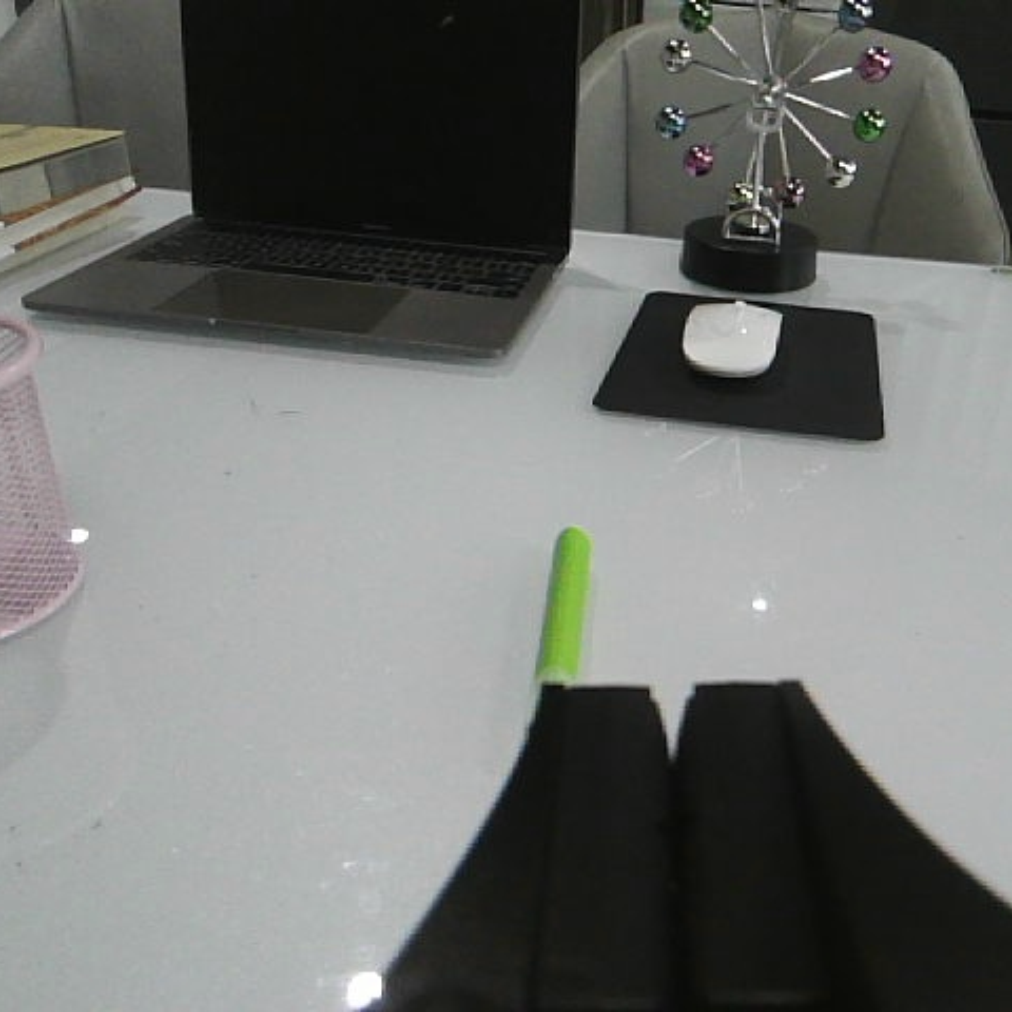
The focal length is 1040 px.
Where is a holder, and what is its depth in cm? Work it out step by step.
Position in the image: (24, 481)
Endpoints: (35, 334), (35, 625)
Size in the image = 625 - 334 = 291 px
Real size ≈ 10.6 cm
Depth = focal length * real size / size in the image = 1040 * 10.6 / 291 = 37.9 cm
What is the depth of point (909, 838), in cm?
8.7
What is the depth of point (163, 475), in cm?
48.9
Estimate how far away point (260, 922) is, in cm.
28.7
